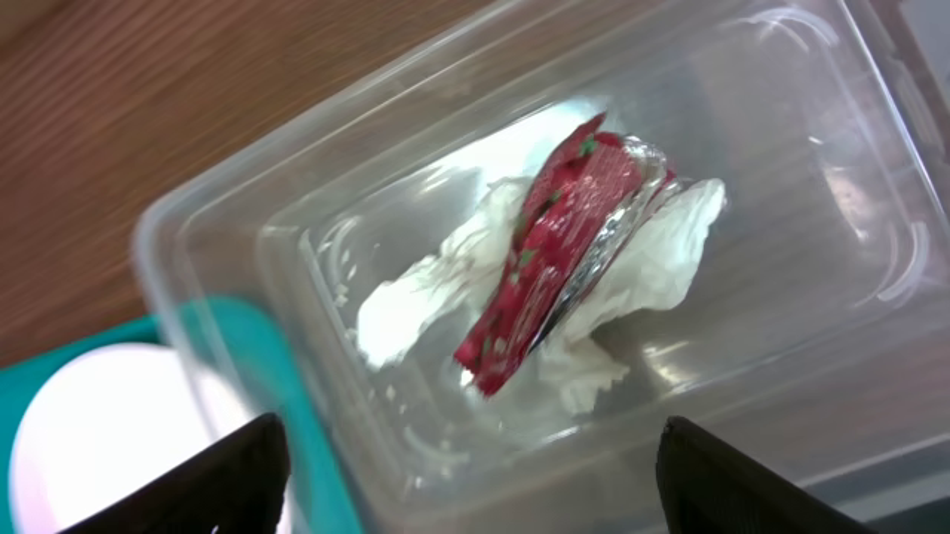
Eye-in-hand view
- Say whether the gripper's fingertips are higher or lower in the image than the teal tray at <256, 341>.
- The gripper's fingertips are lower in the image.
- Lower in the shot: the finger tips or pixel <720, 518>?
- In the shot, pixel <720, 518> appears lower than the finger tips.
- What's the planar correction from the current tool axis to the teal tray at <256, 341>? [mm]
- To line the gripper up with the teal tray at <256, 341> in its own frame, it should move 120 millimetres left and 78 millimetres down.
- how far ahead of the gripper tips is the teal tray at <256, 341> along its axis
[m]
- The teal tray at <256, 341>: 0.152 metres.
